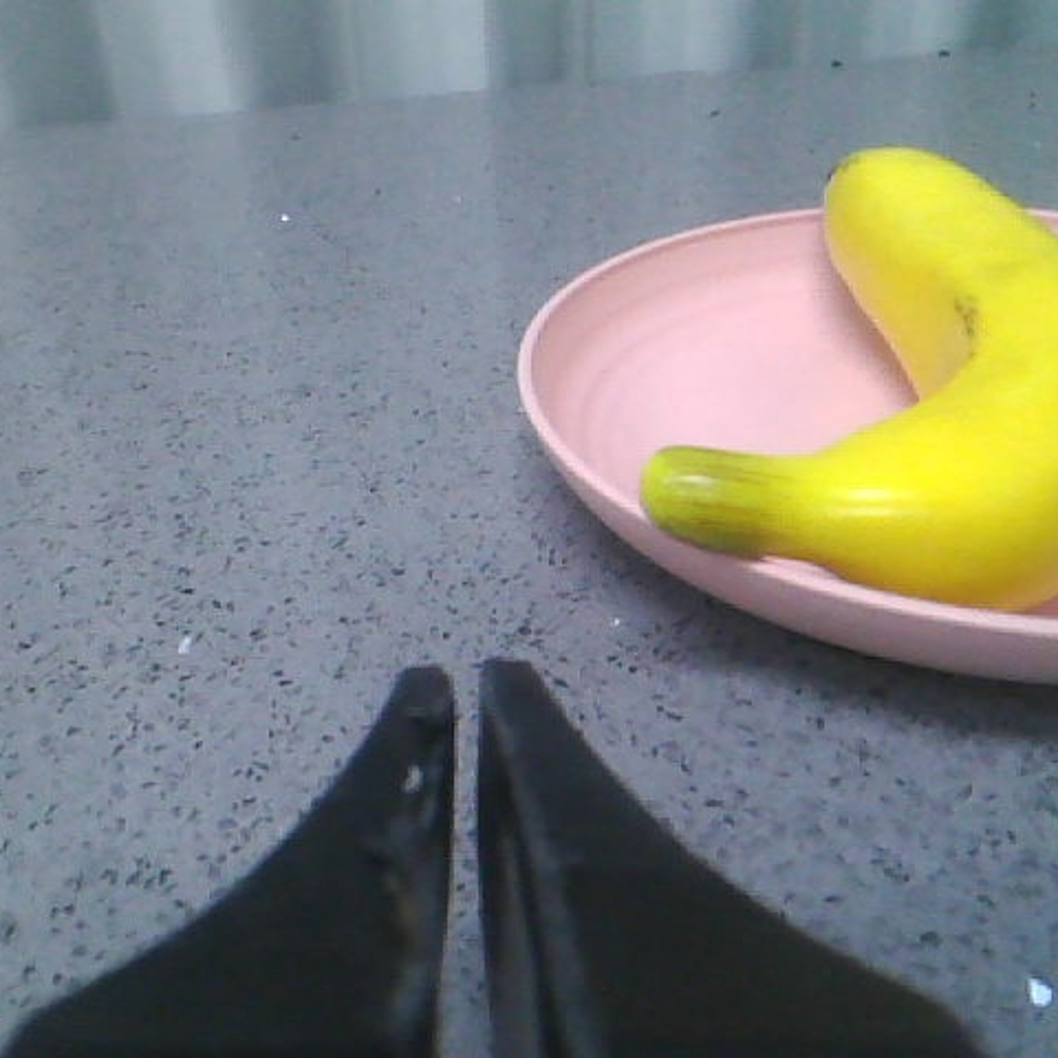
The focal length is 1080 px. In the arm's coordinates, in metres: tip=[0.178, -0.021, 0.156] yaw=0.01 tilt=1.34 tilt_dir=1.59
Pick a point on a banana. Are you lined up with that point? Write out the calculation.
Banana: pixel (979, 419)
Where the gripper would land, going straight down: below the picture
Offset right in the picture ≈ 0.093 m
Offset up in the picture ≈ 0.092 m
Picture right, in the arm's axes = (cos(yaw), sin(yaw)) = (cos(0.01), sin(0.01)) = (1.000, 0.010)
Picture up, in the arm's axes = (-sin(yaw), cos(yaw)) = (-0.010, 1.000)
Move = offset right × picture right + offset up × picture up = 0.093 × (1.000, 0.010) + 0.092 × (-0.010, 1.000) = (0.092, 0.093) m
Goal = tip + move = (0.178, -0.021) + (0.092, 0.093) = (0.270, 0.072) m
Distance to move = √(0.092² + 0.093²) = 0.131 m
Lined up (within 0.02 m)? 0.131 ≥ 0.02, so no
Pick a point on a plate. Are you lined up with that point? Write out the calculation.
Plate: pixel (682, 373)
Where the gripper would land, going straight down: below the picture
Offset right in the picture ≈ 0.061 m
Offset up in the picture ≈ 0.189 m
Picture right, in the arm's axes = (cos(yaw), sin(yaw)) = (cos(0.01), sin(0.01)) = (1.000, 0.010)
Picture up, in the arm's axes = (-sin(yaw), cos(yaw)) = (-0.010, 1.000)
Move = offset right × picture right + offset up × picture up = 0.061 × (1.000, 0.010) + 0.189 × (-0.010, 1.000) = (0.059, 0.190) m
Goal = tip + move = (0.178, -0.021) + (0.059, 0.190) = (0.237, 0.169) m
Distance to move = √(0.059² + 0.190²) = 0.199 m
Lined up (within 0.02 m)? 0.199 ≥ 0.02, so no
